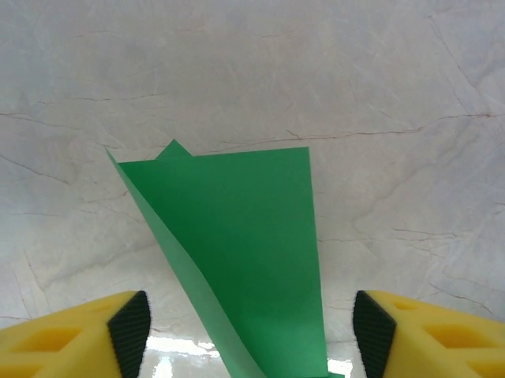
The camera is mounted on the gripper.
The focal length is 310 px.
Q: from the fingertips, is the paper plane at (252,253) under 74 mm away
A: yes
